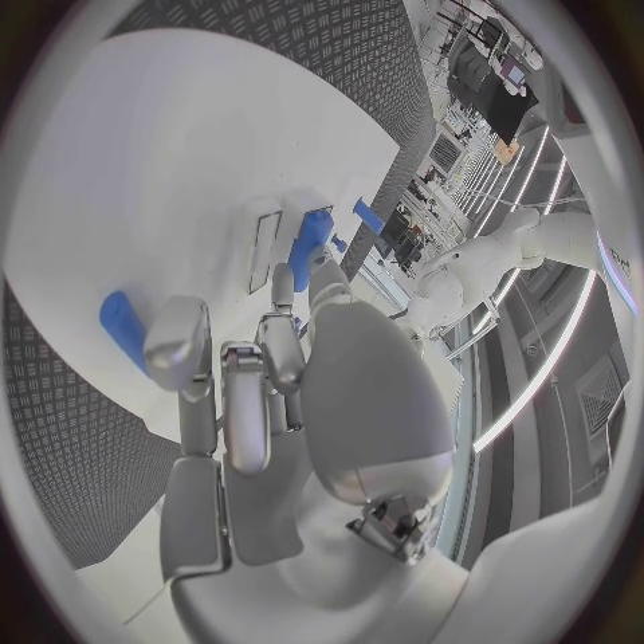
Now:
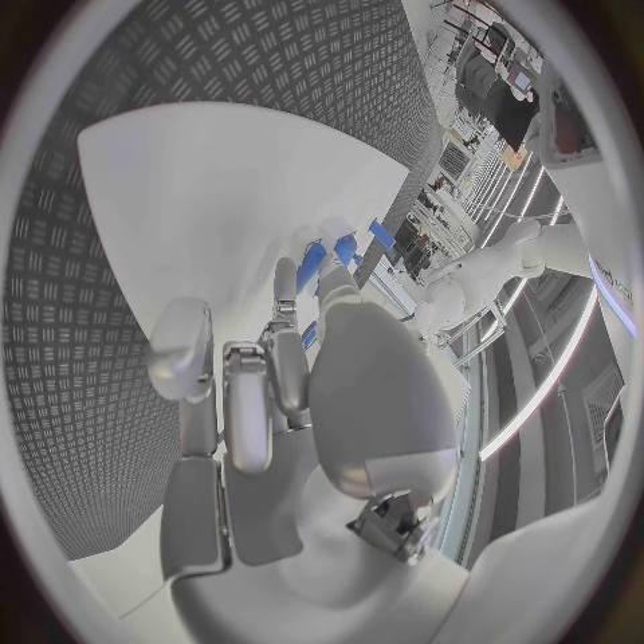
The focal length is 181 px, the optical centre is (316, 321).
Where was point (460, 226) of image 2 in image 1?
[451, 218]
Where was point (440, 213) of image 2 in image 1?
[431, 206]
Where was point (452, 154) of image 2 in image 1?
[444, 146]
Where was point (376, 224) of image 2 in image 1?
[363, 205]
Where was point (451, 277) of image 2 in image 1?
[447, 267]
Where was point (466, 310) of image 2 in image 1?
[465, 304]
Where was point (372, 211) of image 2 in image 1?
[358, 189]
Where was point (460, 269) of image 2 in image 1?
[457, 258]
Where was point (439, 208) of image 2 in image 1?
[430, 200]
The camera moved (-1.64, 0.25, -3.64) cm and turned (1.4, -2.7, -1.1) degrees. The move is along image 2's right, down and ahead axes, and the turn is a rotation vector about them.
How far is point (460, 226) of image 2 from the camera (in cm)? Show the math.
Same point in image 1: (451, 218)
Lens distortion: too large to triangulate
Estimated depth ≈ 224.0 cm
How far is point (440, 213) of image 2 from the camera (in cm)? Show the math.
Same point in image 1: (431, 206)
Lens distortion: too large to triangulate
Estimated depth ≈ 229.6 cm
